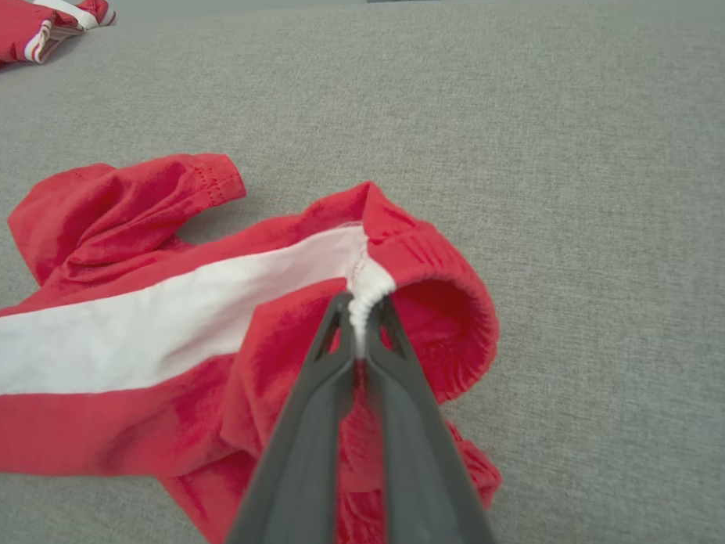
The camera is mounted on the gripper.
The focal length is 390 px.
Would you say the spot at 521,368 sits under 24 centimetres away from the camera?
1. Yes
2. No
1.

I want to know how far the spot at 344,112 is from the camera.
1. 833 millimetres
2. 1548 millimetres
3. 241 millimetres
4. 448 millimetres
3.

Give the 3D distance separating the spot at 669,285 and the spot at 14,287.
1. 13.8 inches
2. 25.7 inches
1.

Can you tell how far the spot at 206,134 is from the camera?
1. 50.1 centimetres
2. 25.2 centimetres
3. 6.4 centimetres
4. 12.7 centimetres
2.

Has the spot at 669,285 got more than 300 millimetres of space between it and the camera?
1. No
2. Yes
1.

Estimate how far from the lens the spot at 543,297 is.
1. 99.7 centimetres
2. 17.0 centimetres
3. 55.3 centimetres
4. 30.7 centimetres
2.

